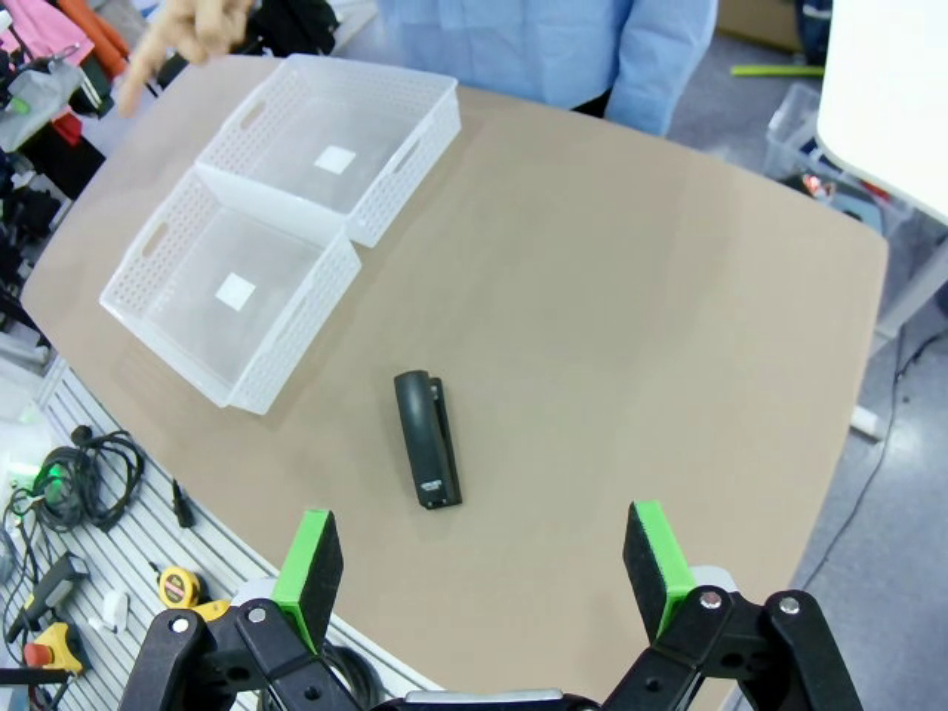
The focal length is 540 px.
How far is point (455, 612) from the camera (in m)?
0.43
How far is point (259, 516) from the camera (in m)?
0.49
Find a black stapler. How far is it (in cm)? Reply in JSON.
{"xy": [427, 439], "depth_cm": 43.9}
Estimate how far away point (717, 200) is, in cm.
50.8
